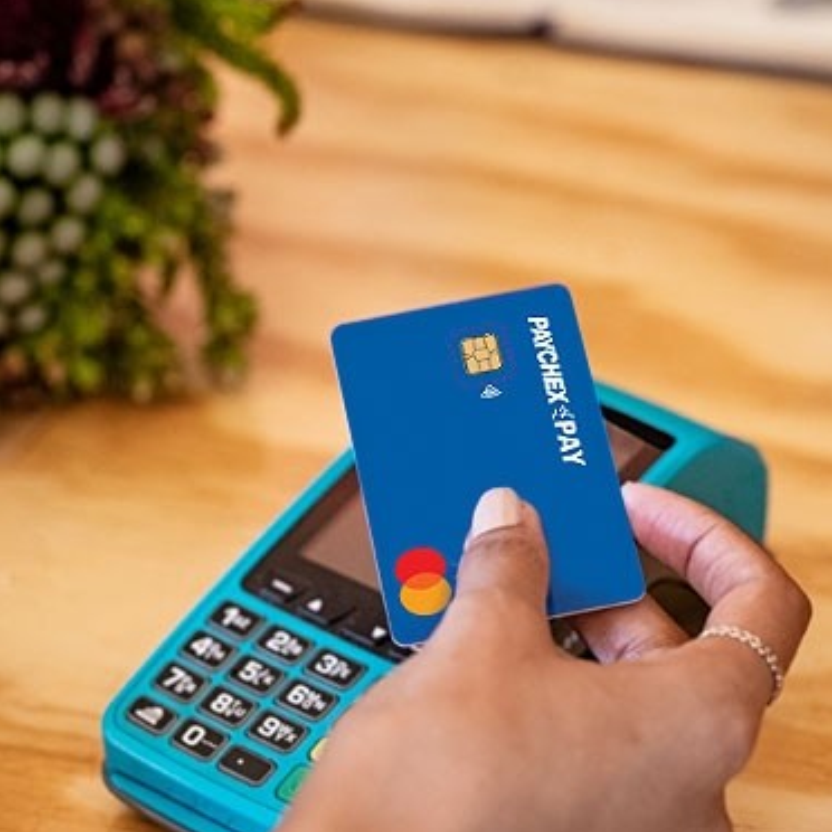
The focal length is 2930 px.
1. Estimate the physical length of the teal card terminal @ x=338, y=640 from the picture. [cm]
18.3 centimetres
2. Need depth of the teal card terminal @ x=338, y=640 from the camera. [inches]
30.1 inches
